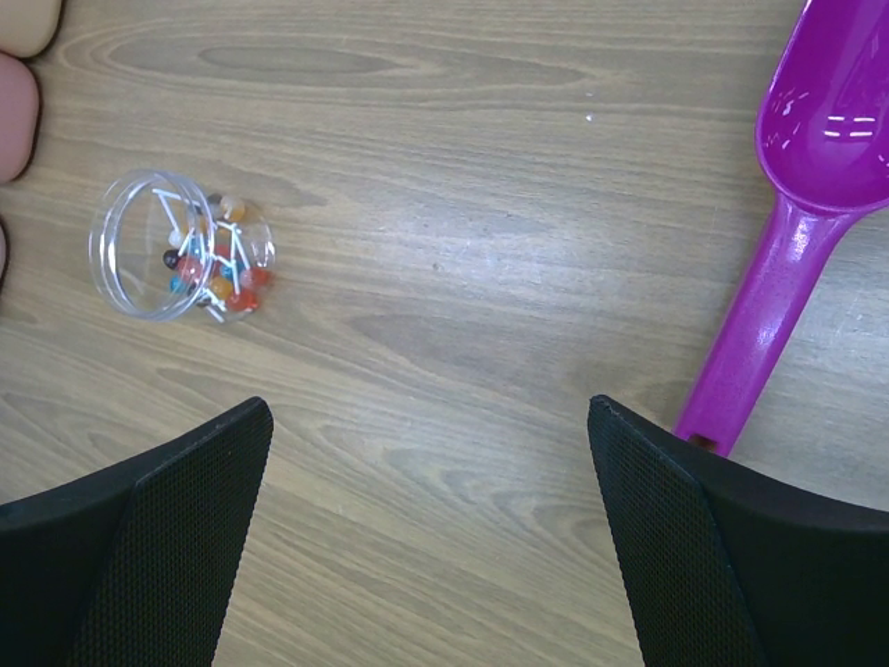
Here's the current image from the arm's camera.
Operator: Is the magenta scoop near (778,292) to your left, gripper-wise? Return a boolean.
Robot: False
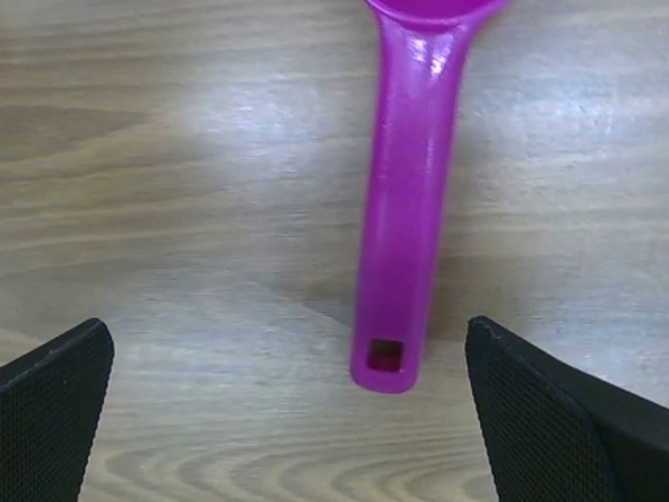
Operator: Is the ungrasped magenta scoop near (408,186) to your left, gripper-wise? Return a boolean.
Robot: False
